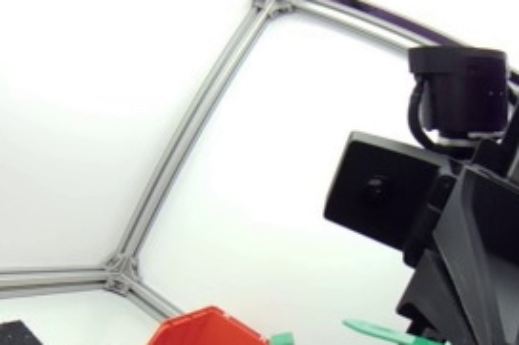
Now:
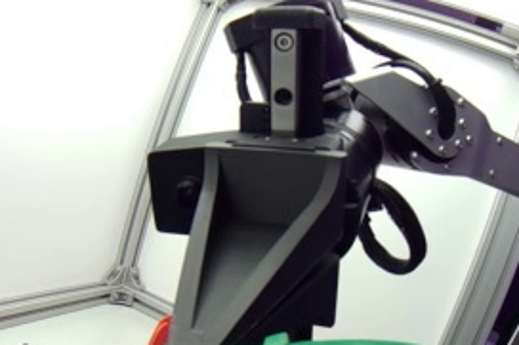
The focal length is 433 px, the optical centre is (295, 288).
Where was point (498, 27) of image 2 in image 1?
out of view
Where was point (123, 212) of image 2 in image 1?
[132, 202]
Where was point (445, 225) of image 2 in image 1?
hidden
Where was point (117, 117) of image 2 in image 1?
[148, 104]
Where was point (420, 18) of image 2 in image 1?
hidden
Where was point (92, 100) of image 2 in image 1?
[128, 83]
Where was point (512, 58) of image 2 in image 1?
out of view
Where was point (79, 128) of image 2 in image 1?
[109, 109]
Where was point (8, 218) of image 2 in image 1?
[22, 187]
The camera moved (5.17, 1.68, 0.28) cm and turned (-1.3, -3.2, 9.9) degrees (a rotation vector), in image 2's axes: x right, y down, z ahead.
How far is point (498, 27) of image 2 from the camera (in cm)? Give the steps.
Same point in image 1: out of view, so can't triangulate
Depth ≈ 65.9 cm
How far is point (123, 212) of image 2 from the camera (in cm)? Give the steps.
Same point in image 1: (132, 202)
Lens distortion: too large to triangulate
Depth ≈ 90.4 cm
